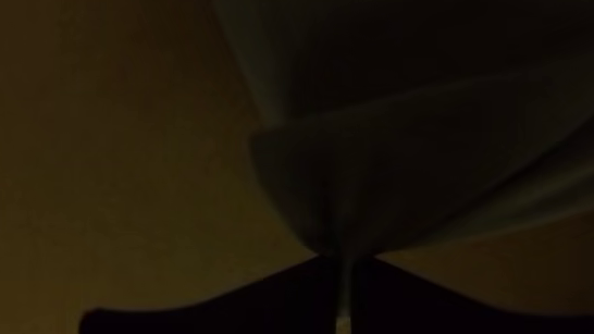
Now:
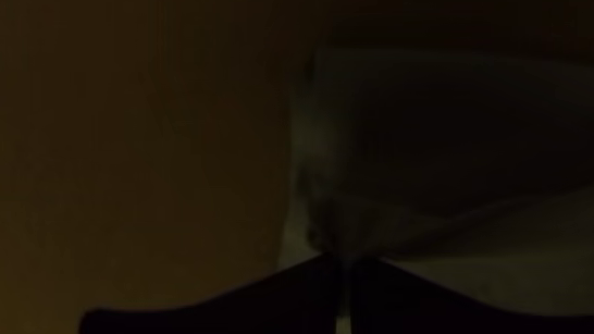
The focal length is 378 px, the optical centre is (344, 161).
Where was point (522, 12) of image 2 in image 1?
out of view
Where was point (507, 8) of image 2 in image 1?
out of view
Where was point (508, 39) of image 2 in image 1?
out of view
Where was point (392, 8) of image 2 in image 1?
out of view
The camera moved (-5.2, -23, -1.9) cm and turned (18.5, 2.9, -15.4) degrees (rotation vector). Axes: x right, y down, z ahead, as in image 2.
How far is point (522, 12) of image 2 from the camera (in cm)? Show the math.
Match in image 1: out of view, so can't triangulate
Depth by eye ≈ 17.1 cm
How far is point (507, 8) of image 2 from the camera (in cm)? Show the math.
Match in image 1: out of view, so can't triangulate
Depth by eye ≈ 17.0 cm
